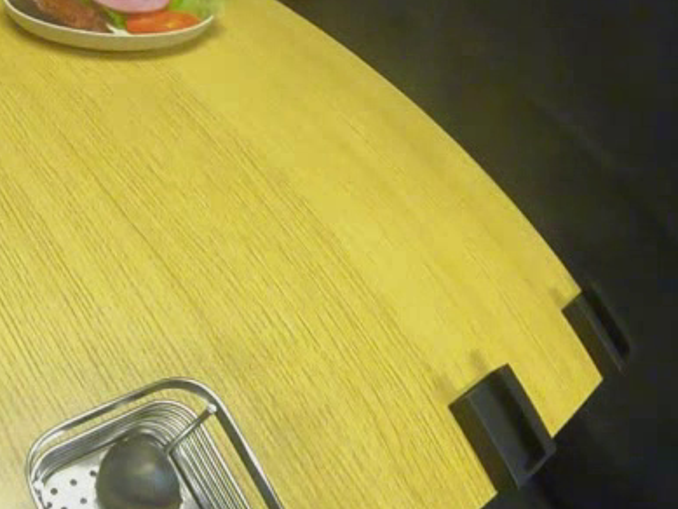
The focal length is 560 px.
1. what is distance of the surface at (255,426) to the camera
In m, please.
It's 0.302 meters away.
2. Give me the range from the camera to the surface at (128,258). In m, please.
I'd say 0.331 meters.
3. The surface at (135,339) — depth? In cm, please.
Estimated at 30.1 centimeters.
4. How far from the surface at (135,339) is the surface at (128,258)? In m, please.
Roughly 0.063 meters.
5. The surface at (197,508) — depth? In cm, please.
Approximately 24.8 centimeters.
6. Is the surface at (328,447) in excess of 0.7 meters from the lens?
No.
